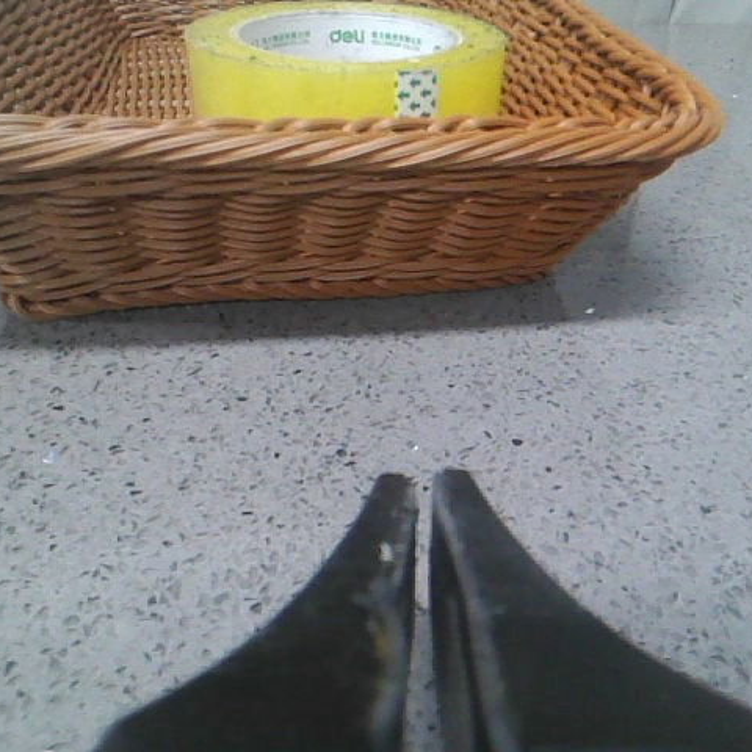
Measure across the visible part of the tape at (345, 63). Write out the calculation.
Physical span ≈ 10.3 cm
Edges: (188, 60), (503, 60)
Span in the image = 503 − 188 = 315 px
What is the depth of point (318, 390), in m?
0.210
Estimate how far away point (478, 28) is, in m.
0.282
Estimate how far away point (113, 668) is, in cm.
14.1
